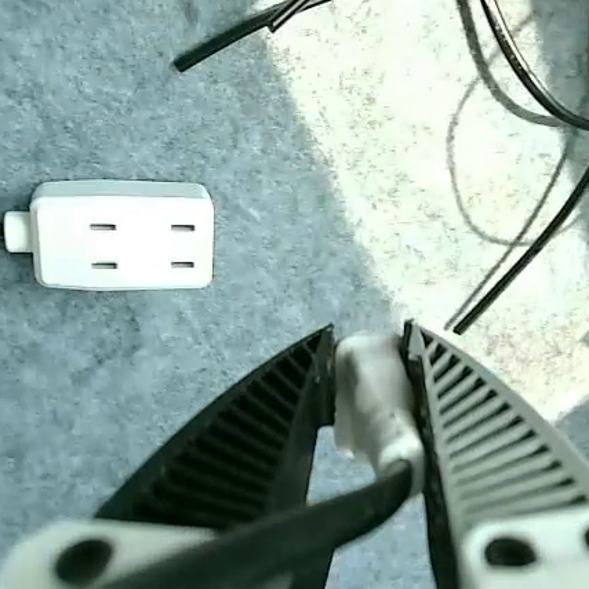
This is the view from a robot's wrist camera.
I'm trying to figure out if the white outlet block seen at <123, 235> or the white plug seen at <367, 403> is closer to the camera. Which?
That's the white plug.

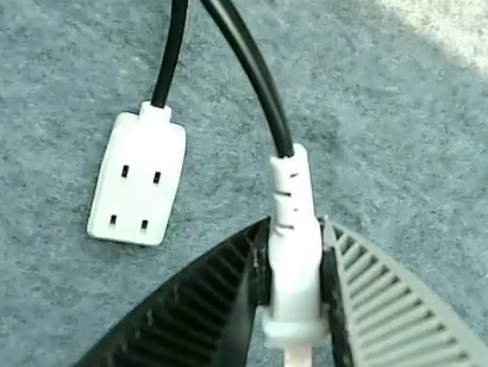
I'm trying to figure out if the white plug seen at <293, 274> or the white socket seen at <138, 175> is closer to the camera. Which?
That's the white plug.

